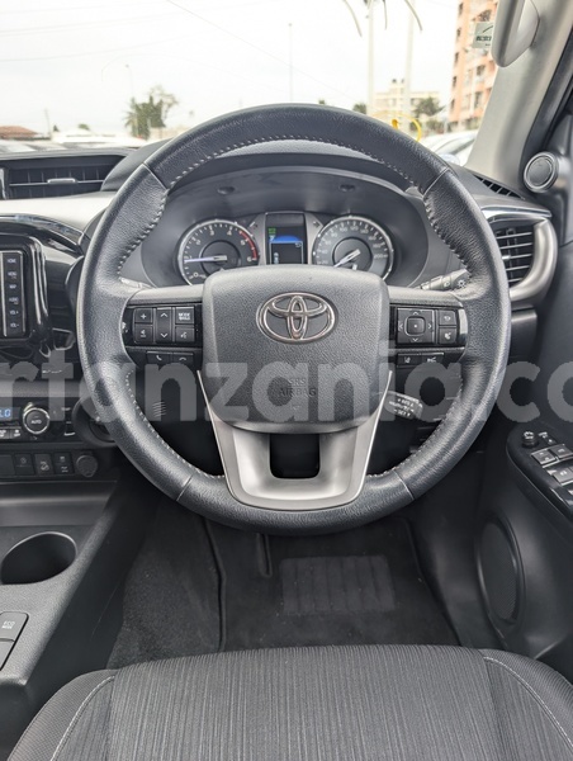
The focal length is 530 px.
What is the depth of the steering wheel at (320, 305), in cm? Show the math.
Opposite edges: (75, 318), (511, 318)
True size ≈ 40.5 cm
Apparent size = 511 - 75 = 436 px
Distance = focal length × true size / apparent size = 530 × 40.5 / 436 = 49.2 cm
